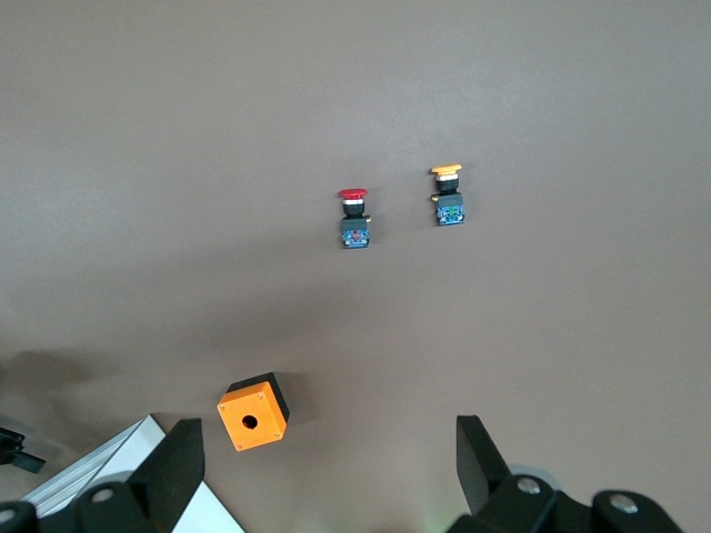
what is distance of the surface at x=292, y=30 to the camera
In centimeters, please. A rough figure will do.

About 55 centimeters.

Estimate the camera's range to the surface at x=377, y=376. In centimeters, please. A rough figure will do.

About 65 centimeters.

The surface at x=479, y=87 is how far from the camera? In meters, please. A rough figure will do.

About 0.56 meters.

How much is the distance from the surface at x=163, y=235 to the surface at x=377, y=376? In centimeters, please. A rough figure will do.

About 37 centimeters.

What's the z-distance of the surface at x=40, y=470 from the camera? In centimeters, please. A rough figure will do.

About 70 centimeters.

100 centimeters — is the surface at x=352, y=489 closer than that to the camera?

Yes.

